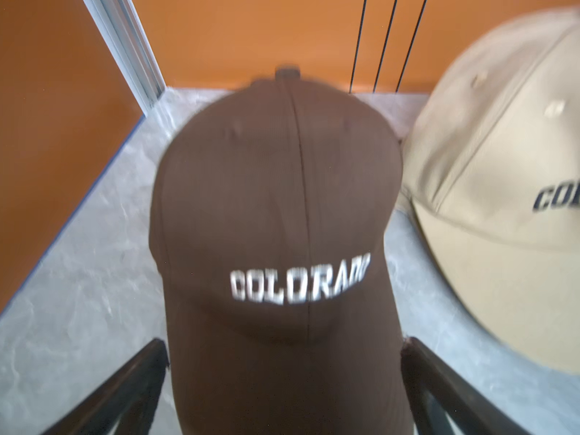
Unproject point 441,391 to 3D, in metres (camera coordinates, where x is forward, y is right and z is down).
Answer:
(0.076, 0.046, 0.050)

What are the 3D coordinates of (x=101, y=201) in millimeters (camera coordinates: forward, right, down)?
(265, -209, -17)

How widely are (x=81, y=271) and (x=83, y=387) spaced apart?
9.3 centimetres

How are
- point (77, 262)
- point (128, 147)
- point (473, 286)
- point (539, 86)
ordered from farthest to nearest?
1. point (128, 147)
2. point (77, 262)
3. point (473, 286)
4. point (539, 86)

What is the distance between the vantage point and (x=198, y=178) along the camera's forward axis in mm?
110

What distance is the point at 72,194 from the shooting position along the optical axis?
28.1 cm

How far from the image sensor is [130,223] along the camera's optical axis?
0.247 metres

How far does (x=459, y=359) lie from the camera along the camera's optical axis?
6.92 inches

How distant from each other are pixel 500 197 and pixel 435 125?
7.0 centimetres

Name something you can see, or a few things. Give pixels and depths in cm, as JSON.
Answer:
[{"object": "brown cap", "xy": [276, 189], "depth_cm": 10.9}, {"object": "beige cap", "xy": [529, 150], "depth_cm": 16.4}]

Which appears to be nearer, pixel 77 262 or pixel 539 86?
pixel 539 86

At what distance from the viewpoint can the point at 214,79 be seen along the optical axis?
0.405m

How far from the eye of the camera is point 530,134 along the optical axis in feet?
0.530

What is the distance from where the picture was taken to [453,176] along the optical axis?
191mm

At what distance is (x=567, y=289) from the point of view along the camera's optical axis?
172 millimetres

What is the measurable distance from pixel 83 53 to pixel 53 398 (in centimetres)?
34.9

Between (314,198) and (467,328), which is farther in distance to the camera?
(467,328)

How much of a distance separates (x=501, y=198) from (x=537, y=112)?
0.055 metres
